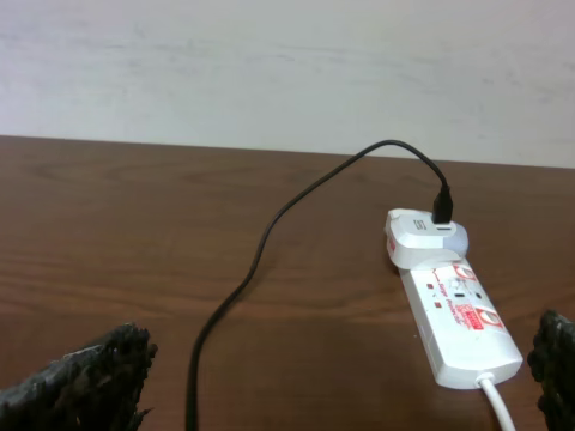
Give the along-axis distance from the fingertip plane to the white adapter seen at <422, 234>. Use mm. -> Around 232 mm forward.
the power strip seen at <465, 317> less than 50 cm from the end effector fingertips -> Yes
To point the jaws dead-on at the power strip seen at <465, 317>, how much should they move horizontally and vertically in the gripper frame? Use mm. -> It's 103 mm right and 124 mm down in the gripper's frame.
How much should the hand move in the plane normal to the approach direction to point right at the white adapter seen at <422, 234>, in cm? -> Move 8.0 cm right and 8.7 cm down.
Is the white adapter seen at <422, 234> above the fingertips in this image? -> Yes.
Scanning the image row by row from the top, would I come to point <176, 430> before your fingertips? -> No.
